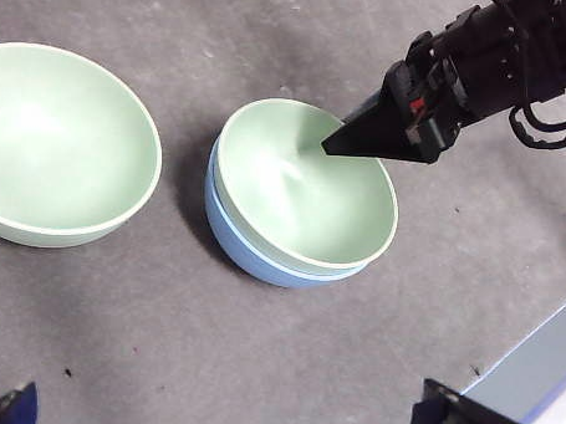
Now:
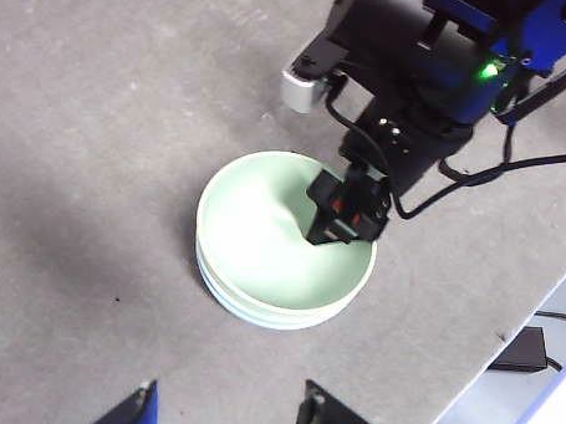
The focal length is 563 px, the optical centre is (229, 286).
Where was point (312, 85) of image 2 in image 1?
moved
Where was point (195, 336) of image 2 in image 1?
[170, 269]
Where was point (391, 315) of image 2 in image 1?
[377, 316]
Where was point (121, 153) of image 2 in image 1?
[128, 59]
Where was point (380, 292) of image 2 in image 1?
[369, 290]
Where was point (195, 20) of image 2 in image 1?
out of view
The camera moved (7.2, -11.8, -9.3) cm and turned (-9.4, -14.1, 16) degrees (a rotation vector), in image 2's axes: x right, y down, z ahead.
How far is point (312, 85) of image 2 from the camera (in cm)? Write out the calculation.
In image 1: it moved, so can't triangulate
Depth ≈ 36.6 cm
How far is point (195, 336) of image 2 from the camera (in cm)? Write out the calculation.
In image 1: (170, 269)
Lens distortion: small
Without the rotation = (170, 269) rotated by (9.4, 14.1, -16) degrees = (292, 174)
Shift in y = 174 − 336 = -162 px
Pixels from centre = 174 − 286 = -112 px
Depth = (focal length × move down − pixels from centre × move ahead) ÷ shift = (563 × (-11.8) − (-112) × (-9.3)) ÷ (-162) = (-6643.4 − 1041.6) ÷ (-162) = -7685 ÷ (-162) = 47.4 cm
